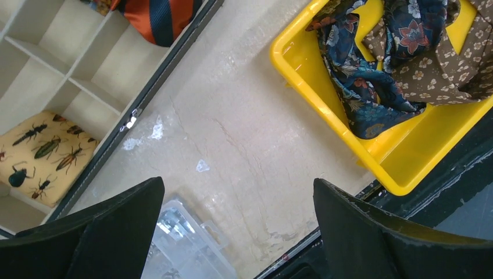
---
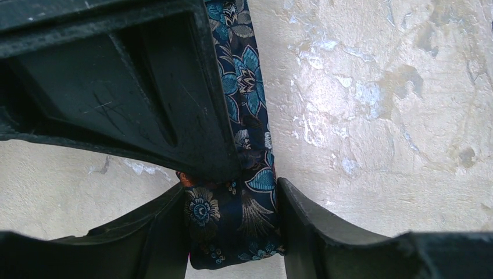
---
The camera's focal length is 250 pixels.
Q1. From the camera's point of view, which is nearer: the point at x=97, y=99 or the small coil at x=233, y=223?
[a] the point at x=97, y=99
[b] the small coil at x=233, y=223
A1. a

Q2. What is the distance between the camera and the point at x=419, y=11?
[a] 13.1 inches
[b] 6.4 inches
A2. b

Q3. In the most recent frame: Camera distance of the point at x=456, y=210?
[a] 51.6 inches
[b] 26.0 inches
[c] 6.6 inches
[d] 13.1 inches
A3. c

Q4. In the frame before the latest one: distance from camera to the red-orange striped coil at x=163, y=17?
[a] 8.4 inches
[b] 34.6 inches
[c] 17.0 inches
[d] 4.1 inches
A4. a

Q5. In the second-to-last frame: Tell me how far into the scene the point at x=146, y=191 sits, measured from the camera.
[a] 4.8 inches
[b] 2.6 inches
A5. a

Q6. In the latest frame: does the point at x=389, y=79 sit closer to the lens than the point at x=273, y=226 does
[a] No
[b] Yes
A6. a

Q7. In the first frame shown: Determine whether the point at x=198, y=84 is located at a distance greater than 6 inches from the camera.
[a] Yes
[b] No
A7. a

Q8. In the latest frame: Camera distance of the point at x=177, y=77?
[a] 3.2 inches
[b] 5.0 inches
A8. a

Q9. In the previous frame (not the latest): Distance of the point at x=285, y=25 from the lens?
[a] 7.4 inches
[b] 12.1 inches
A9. b

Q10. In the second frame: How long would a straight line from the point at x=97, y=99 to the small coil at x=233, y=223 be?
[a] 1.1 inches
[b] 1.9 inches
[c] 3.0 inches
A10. c

